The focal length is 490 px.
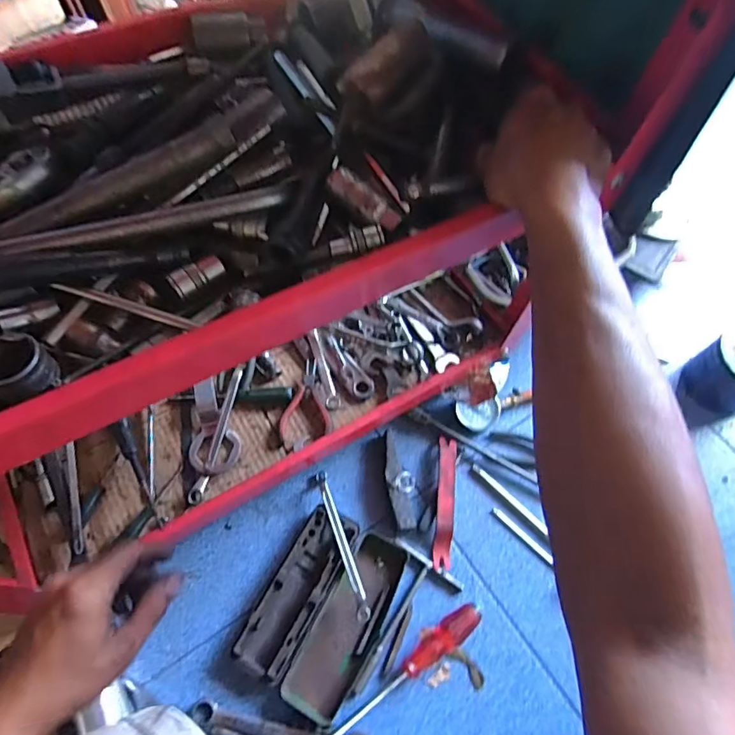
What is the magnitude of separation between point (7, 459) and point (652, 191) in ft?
1.55

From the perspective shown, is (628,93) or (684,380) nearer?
(628,93)

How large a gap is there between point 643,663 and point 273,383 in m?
0.51

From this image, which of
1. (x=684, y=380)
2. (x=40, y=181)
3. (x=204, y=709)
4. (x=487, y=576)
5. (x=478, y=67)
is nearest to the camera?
(x=40, y=181)

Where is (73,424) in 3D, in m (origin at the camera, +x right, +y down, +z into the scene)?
(-0.168, 0.033, 0.280)

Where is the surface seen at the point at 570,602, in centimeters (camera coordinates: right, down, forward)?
(10.7, 12.4, 25.9)

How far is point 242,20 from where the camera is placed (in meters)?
0.45

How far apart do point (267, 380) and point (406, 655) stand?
0.37 metres

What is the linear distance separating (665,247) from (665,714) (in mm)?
810

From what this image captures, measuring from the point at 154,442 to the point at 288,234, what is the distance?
15.70 inches

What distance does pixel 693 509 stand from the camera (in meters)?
0.23

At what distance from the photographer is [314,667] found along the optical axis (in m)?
0.56

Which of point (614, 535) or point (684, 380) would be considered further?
point (684, 380)

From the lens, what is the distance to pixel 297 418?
0.62 metres

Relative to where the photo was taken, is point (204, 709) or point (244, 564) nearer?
point (204, 709)

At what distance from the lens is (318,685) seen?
0.55 m

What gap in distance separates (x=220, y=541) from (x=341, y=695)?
226mm

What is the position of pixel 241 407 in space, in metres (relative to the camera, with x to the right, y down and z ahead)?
(-0.163, 0.052, 0.634)

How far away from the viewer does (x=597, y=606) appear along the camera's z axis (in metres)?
0.24

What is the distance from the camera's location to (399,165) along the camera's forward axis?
39.8cm

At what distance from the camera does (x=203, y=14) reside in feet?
1.45

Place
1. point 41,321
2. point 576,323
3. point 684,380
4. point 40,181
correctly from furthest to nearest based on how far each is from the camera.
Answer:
point 684,380 > point 40,181 > point 41,321 > point 576,323

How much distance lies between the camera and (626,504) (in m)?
0.24
